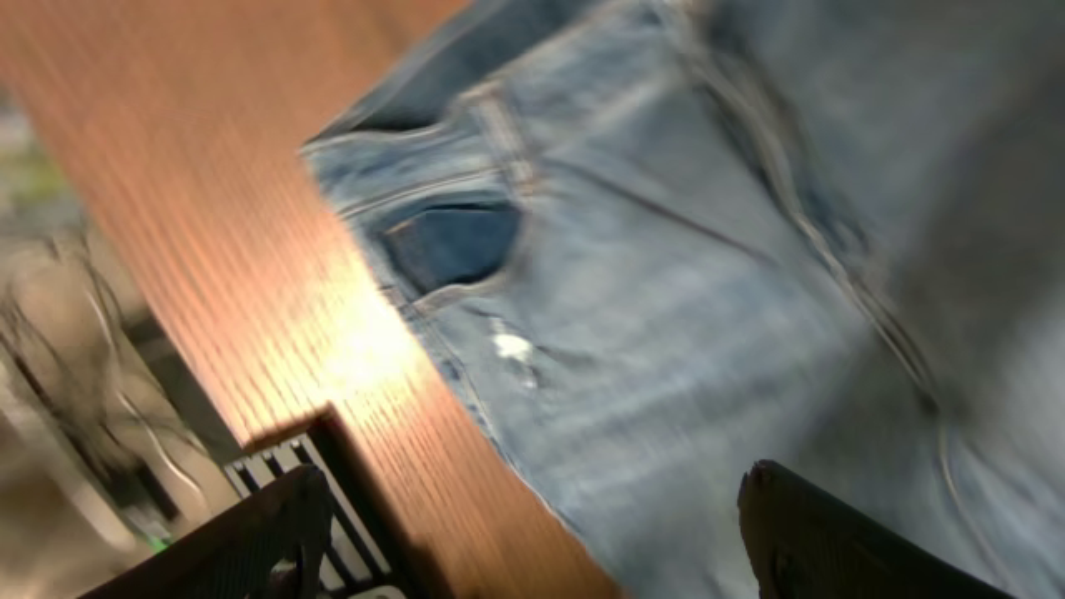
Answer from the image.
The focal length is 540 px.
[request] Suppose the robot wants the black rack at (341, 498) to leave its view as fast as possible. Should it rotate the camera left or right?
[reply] right
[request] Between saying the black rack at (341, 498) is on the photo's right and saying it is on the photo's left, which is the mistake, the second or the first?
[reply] the first
